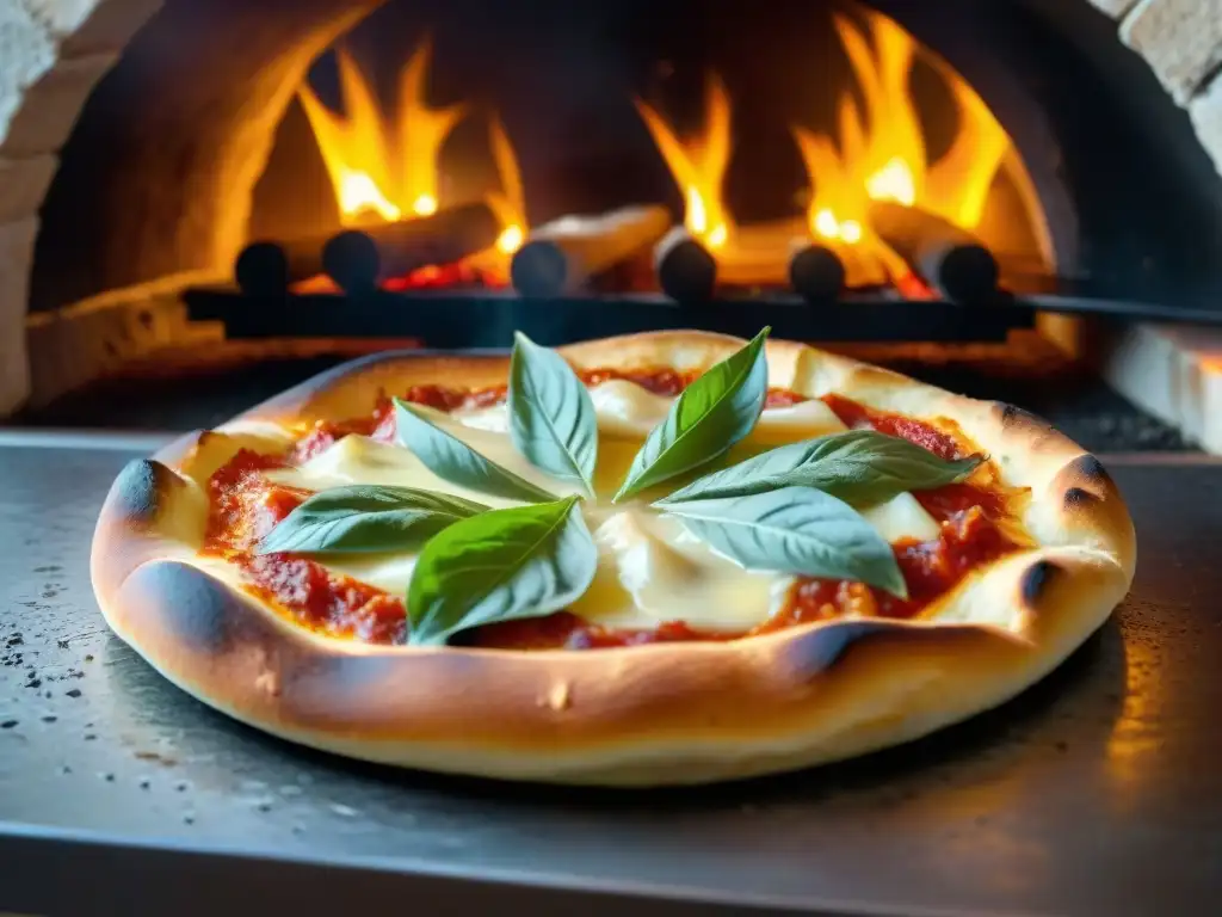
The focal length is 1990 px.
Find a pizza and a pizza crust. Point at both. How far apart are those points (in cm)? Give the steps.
Pizza: at (612, 557), depth: about 60.5 cm
Pizza crust: at (627, 683), depth: about 52.9 cm
Difference across the image: about 3.0 cm
Depth difference = 60.5 - 52.9 = 7.6 cm
Distance = sqrt(difference across the image^2 + depth difference^2) = sqrt(3.0^2 + 7.6^2) = 8.2 cm
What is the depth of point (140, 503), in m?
0.643
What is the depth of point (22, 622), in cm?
61.9
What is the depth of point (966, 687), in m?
0.540
